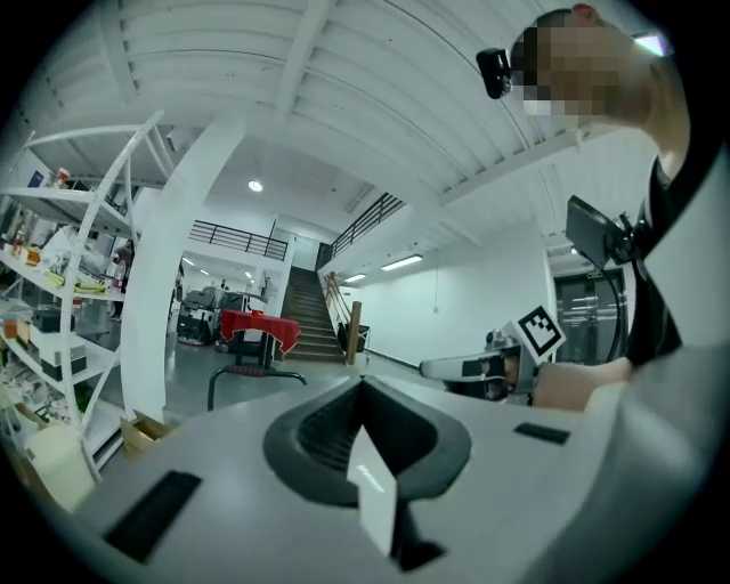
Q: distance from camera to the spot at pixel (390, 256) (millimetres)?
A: 4161 millimetres
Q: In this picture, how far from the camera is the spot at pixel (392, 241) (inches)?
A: 124.4 inches
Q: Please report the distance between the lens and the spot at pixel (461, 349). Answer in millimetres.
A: 2582 millimetres
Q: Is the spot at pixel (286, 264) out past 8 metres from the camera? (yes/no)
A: no
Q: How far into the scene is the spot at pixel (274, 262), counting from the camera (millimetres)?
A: 6231 millimetres
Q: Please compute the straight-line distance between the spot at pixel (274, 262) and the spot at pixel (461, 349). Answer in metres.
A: 6.610 metres
